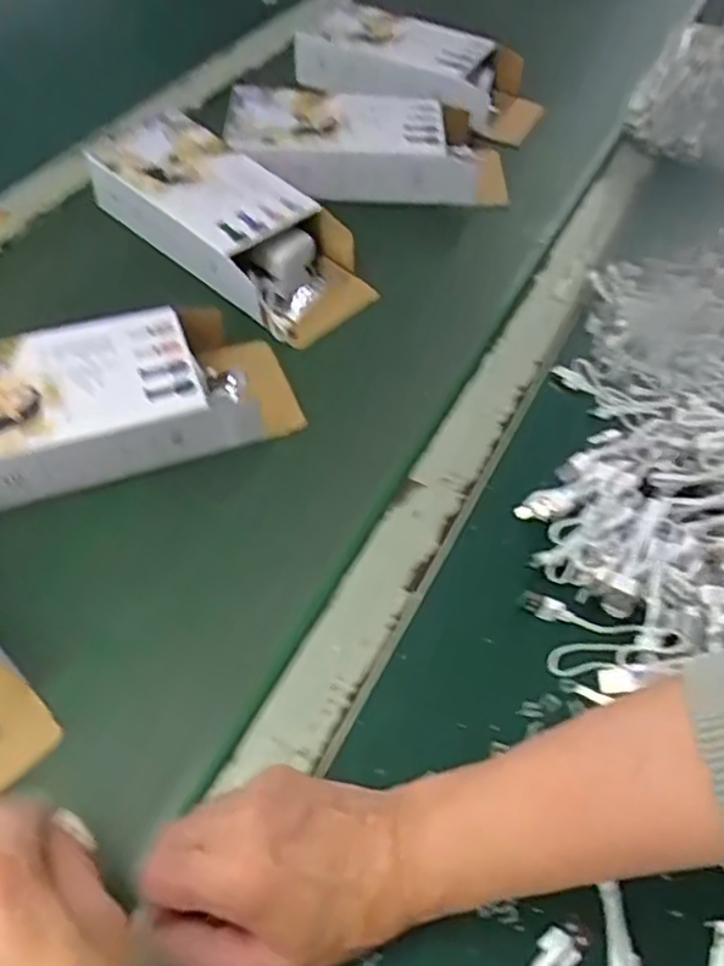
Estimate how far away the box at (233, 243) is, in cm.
61.7
